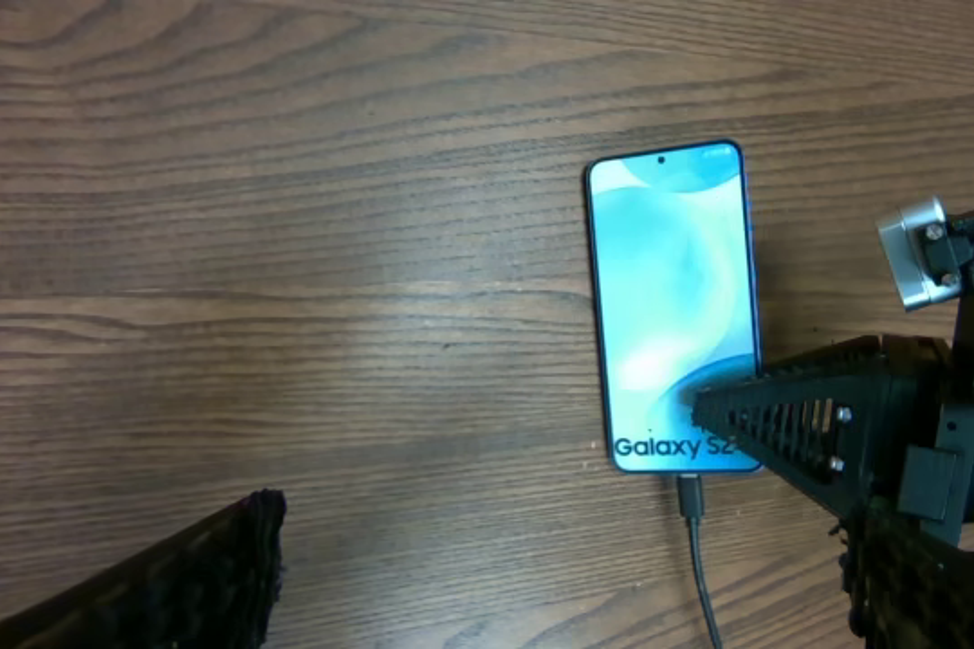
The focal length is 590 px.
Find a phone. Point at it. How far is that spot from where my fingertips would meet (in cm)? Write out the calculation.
Where the fingertips would meet: pixel (567, 533), depth ≈ 9.5 cm
Phone: pixel (670, 222), depth ≈ 29.4 cm
Ahead = object depth - fingertip depth = 29.4 - 9.5 = 19.9 cm
Right of the fingertips ≈ 5.0 cm
Down from the fingertips ≈ -8.6 cm
Distance = √(ahead² + right² + down²) = √(19.9² + 5.0² + (-8.6)²) = 22.2 cm
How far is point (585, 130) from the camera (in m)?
0.296
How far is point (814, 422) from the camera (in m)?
0.247
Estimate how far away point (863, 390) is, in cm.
21.7
